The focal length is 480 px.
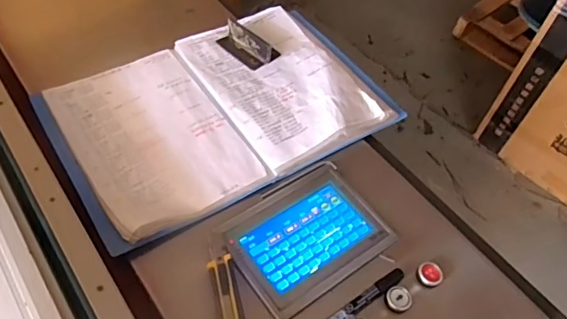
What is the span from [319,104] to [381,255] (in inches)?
9.46

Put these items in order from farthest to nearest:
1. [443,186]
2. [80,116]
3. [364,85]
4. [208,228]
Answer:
[443,186] → [364,85] → [80,116] → [208,228]

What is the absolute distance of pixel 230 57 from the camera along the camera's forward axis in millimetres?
789

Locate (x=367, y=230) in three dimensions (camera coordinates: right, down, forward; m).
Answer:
(0.107, 0.091, 0.633)

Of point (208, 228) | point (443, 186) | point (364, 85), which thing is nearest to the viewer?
point (208, 228)

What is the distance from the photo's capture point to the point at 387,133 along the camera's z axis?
1714 millimetres

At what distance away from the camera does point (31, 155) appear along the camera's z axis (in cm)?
55.4

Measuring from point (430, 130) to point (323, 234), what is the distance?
1.237 meters

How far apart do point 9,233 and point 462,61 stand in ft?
6.114

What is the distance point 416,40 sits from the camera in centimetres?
200.5

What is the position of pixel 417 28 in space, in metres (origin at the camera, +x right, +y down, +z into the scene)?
(0.551, -0.540, 2.035)

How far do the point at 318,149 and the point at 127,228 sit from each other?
277 mm

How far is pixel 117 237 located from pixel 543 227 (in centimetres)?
141.2

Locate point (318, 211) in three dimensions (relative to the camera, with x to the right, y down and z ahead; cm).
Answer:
(4.5, 6.9, 64.2)

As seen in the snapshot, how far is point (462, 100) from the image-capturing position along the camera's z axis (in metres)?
1.848

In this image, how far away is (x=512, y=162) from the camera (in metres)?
1.673

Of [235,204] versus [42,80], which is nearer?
[235,204]

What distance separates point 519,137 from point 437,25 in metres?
0.672

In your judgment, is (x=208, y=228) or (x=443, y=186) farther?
(x=443, y=186)

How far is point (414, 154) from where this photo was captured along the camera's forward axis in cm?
168.6

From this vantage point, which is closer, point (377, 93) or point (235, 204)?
point (235, 204)

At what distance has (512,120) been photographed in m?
1.594

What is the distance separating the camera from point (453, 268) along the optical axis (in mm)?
602
